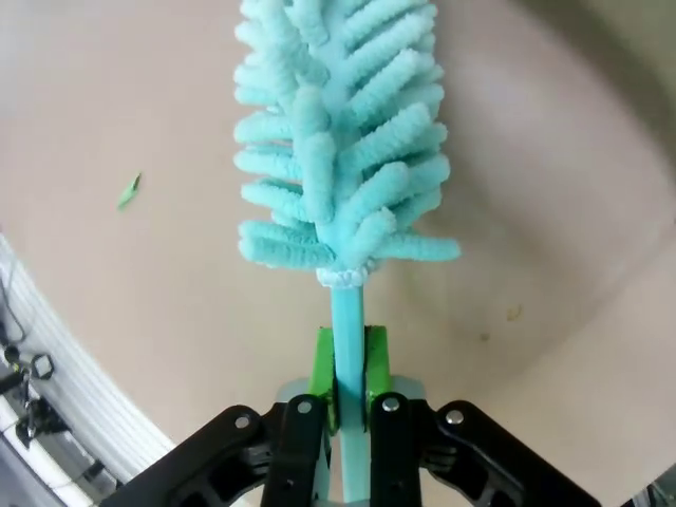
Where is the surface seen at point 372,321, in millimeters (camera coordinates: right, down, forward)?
(19, 34, 211)

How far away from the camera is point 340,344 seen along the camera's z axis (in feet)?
0.388

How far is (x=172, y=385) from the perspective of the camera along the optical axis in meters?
0.275

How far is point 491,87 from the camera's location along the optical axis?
162 millimetres

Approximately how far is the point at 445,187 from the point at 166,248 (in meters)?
0.181

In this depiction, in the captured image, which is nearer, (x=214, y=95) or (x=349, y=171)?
(x=349, y=171)

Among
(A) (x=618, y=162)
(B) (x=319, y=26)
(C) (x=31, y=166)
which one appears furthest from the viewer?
(C) (x=31, y=166)

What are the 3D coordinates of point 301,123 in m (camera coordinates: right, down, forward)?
(-0.009, -0.035, 0.093)

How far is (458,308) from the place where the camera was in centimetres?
19.5

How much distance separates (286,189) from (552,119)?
138 millimetres

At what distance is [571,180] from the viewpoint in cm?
16.2

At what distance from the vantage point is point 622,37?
0.132m

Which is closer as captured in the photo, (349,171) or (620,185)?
(349,171)

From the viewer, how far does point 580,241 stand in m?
0.168

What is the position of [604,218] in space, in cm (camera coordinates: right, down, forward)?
(13.7, -2.2, 16.1)

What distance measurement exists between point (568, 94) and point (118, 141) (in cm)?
28.1

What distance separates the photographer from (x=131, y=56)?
8.32 inches

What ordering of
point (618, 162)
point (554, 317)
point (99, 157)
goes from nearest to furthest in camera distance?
1. point (618, 162)
2. point (554, 317)
3. point (99, 157)

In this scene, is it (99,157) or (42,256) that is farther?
(42,256)

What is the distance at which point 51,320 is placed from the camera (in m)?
0.533

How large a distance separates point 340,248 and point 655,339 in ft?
0.656

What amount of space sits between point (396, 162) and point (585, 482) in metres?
0.264

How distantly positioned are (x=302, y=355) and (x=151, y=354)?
0.442ft
